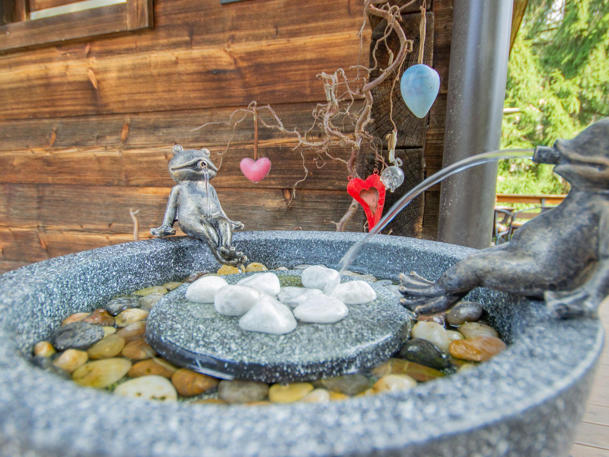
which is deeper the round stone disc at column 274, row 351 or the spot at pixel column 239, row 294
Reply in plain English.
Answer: The spot at pixel column 239, row 294, I'd say.
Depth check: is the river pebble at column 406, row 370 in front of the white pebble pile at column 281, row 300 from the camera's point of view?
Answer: yes
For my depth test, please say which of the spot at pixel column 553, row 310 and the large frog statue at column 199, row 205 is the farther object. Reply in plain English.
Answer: The large frog statue at column 199, row 205 is the farther one.
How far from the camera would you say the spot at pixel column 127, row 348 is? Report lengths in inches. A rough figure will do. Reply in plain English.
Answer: Close to 15 inches.
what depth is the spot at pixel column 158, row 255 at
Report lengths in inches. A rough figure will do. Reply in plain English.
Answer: Roughly 22 inches.
